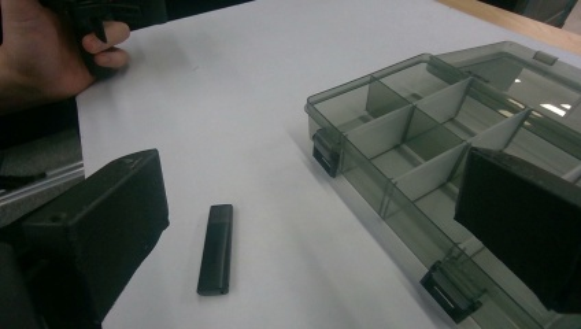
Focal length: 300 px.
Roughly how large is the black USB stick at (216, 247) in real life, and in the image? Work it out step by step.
Actual span: about 6.0 cm
Edge pixels: (212, 294), (220, 204)
Span in pixels = sqrt((220 - 212)^2 + (294 - 204)^2) = 90 px
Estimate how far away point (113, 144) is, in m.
0.271
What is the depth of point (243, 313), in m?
0.169
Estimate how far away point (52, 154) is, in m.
1.403
